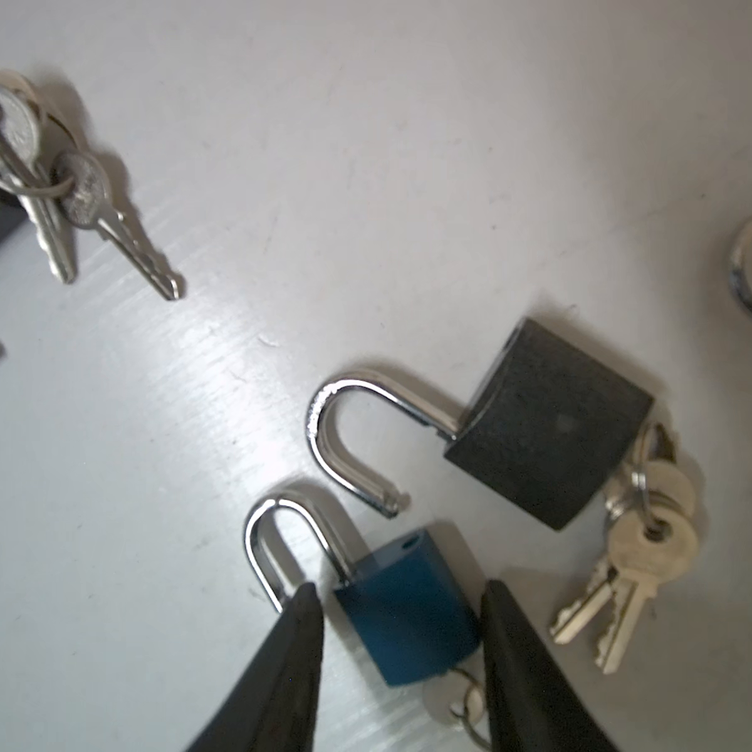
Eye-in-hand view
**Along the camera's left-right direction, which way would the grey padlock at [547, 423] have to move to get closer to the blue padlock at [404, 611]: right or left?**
Left.

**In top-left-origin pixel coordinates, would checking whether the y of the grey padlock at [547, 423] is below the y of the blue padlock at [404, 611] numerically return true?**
Yes.

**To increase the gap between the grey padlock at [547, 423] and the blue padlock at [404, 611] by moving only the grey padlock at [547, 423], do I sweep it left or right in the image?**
Right.

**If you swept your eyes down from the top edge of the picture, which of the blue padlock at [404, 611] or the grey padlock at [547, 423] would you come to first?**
The grey padlock.

